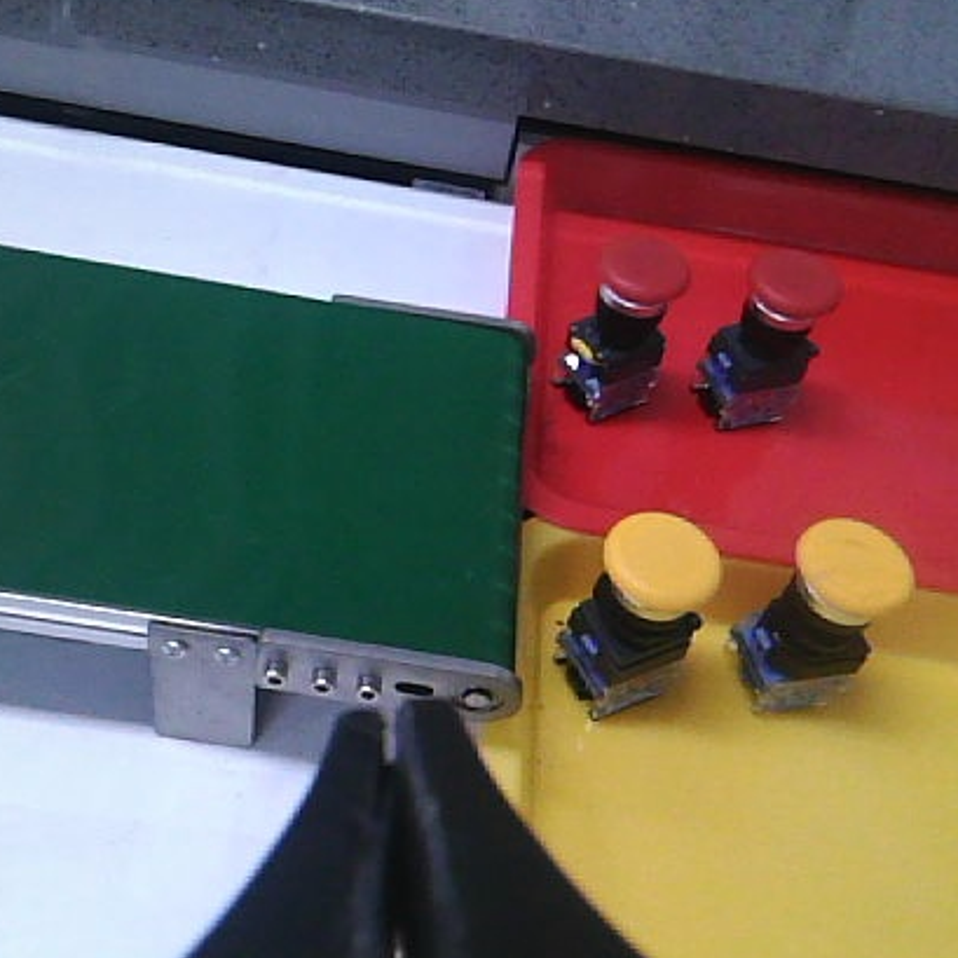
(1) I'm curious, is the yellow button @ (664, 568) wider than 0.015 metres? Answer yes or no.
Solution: Yes.
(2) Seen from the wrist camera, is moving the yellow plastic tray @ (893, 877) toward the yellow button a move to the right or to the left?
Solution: Left.
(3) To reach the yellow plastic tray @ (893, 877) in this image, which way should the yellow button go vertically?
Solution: Down.
